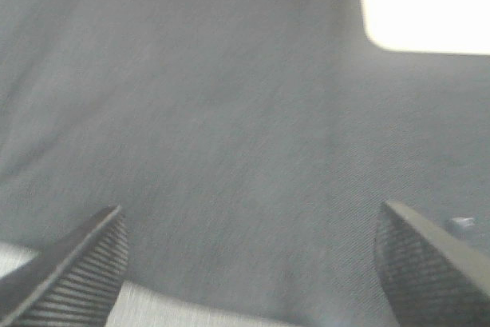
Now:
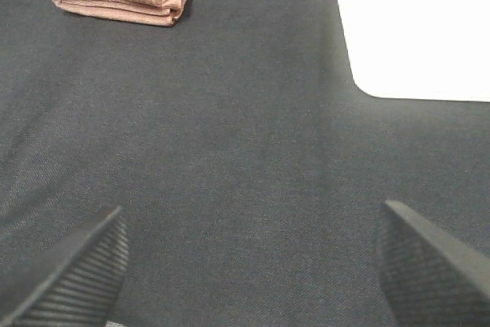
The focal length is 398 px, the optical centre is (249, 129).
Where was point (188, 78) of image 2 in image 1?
[189, 25]
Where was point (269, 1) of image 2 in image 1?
out of view
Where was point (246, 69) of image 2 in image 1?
[252, 16]
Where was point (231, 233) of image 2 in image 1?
[232, 194]
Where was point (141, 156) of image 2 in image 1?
[140, 111]
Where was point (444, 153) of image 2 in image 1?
[463, 112]
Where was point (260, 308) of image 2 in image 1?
[261, 270]
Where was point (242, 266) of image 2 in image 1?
[243, 228]
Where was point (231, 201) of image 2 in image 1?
[234, 161]
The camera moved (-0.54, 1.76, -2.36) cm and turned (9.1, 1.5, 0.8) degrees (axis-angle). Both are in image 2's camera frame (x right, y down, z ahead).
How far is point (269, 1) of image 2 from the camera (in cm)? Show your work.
Same point in image 1: out of view, so can't triangulate
Depth by eye ≈ 54.3 cm
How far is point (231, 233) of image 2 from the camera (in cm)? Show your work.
Same point in image 1: (232, 194)
Lens distortion: small
Without the rotation = (232, 194) rotated by (-9.1, -1.5, -0.8) degrees = (222, 262)
Parallax in y = 262 − 233 = 29 px
Pixels from centre = 262 − 129 = 133 px
Depth = (focal length × move down − pixels from centre × move ahead) ÷ parallax = (398 × 1.76 − 133 × (-2.36)) ÷ 29 = (700.48 − (-313.88)) ÷ 29 = 1014.36 ÷ 29 = 35.0 cm
